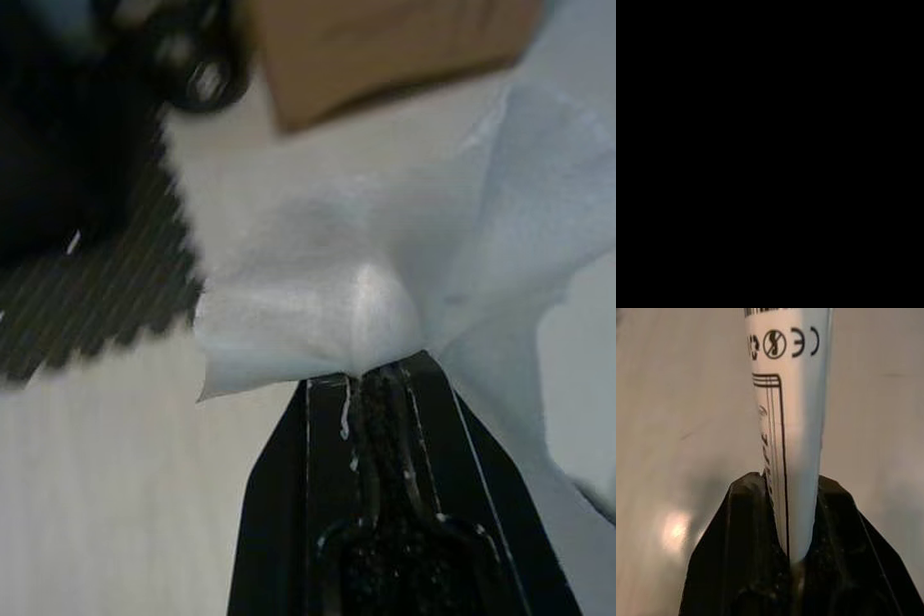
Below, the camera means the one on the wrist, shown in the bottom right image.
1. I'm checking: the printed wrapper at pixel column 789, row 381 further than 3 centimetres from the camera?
Yes
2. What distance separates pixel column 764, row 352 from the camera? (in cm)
Approximately 5.9 centimetres
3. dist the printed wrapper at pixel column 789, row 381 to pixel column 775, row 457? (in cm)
Approximately 1.4 centimetres
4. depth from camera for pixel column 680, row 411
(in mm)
Approximately 816 millimetres
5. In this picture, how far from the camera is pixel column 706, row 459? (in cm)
Approximately 79.8 centimetres
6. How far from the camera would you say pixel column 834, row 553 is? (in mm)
Approximately 63 millimetres
